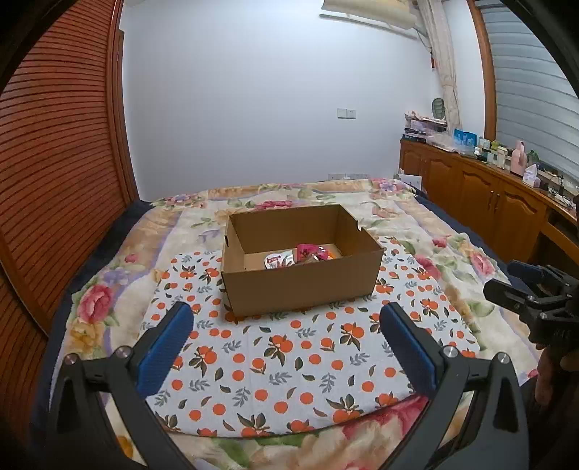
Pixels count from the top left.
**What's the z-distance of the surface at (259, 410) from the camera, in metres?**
Estimated at 0.264 m.

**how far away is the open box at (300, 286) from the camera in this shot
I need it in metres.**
I'd say 0.409 m.

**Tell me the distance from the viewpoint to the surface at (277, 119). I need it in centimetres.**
The camera is 167.5 cm from the surface at (277, 119).

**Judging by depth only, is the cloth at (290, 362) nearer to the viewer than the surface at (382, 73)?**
yep

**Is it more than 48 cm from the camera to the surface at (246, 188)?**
yep

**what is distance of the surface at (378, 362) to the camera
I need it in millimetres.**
326 mm or so.

